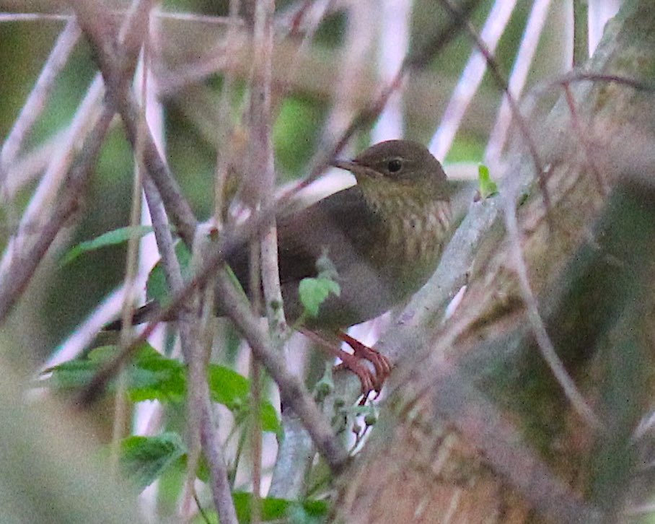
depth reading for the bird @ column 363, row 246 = 0.447 m.
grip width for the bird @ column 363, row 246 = 0.043 m.
